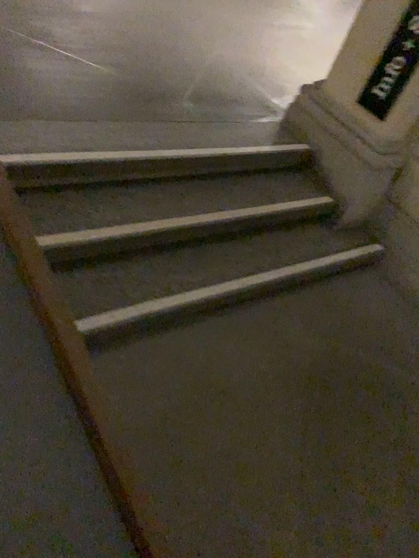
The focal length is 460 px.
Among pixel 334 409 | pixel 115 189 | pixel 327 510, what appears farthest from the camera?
pixel 115 189

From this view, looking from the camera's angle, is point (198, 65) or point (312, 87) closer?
point (312, 87)

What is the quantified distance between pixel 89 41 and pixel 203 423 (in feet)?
8.06

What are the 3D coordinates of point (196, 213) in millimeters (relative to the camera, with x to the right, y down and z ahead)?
(-58, -279, 2162)

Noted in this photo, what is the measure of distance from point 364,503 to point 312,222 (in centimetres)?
150

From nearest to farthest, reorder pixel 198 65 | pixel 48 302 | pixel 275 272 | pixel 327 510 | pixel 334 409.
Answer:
pixel 48 302 < pixel 327 510 < pixel 334 409 < pixel 275 272 < pixel 198 65

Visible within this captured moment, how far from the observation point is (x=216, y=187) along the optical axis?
240cm

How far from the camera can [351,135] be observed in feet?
8.52

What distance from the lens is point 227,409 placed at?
1.78 meters

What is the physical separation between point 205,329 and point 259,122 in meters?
1.44

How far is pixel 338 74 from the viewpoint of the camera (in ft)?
8.71

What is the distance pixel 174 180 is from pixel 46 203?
26.7 inches

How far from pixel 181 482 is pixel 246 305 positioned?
36.0 inches

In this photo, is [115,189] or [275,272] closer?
[115,189]

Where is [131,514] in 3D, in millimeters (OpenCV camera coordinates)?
(-185, 574, 1098)

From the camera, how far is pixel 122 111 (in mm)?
2387

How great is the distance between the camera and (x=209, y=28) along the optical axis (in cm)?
392

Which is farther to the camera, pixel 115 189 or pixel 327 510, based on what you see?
pixel 115 189

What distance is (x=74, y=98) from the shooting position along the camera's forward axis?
232 cm

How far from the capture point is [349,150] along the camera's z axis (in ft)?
8.53

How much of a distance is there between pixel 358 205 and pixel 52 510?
7.27 feet

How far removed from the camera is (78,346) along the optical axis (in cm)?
128

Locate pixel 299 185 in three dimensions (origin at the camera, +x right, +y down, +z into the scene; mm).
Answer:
(525, -512, 2691)
